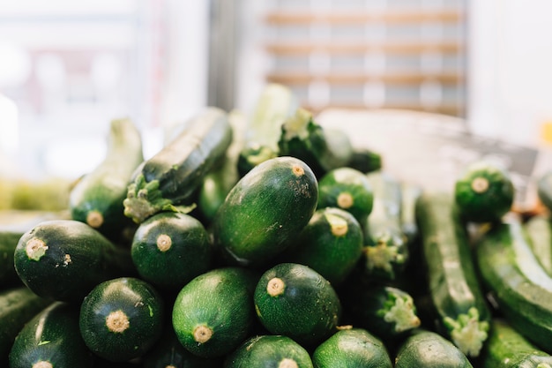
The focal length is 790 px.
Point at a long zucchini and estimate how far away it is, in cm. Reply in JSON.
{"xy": [178, 167], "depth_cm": 58.6}
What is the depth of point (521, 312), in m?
0.58
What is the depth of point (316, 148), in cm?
62.8
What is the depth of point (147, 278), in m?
0.54
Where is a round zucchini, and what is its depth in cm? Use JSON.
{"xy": [215, 311], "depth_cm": 50.8}
